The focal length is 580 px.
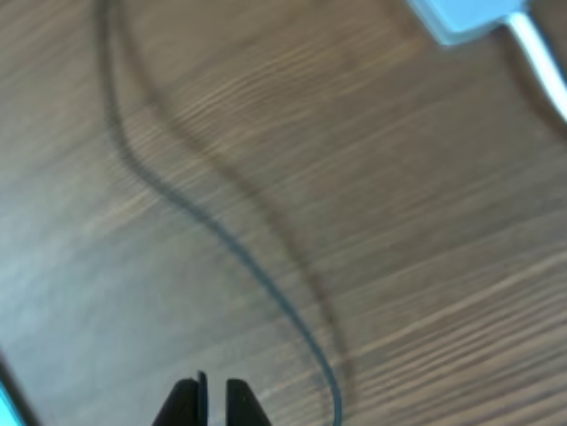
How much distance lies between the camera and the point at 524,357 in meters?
0.30

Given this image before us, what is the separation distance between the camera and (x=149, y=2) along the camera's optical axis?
317mm

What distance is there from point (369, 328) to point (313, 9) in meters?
0.17

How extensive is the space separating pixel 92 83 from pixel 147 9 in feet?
0.17

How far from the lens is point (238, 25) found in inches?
12.25

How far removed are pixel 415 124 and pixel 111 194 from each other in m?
0.17

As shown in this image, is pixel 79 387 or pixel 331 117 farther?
pixel 79 387

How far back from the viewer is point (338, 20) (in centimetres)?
30.5

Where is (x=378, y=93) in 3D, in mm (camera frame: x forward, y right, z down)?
(304, 48, -61)

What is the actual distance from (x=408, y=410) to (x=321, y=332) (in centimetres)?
5.8

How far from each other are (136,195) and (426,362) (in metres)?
0.18

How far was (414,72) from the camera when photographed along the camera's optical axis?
0.30m

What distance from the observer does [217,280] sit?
0.32 metres

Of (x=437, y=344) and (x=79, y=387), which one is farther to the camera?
(x=79, y=387)

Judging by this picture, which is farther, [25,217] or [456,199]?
[25,217]

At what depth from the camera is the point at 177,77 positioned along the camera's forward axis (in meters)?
0.32

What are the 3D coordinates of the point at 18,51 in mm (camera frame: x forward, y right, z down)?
(327, -158, -97)

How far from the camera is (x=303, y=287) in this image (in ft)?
1.02

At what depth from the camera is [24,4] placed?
326 mm

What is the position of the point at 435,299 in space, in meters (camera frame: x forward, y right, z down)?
(0.304, 0.075, 0.043)

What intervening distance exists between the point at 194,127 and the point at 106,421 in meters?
0.17
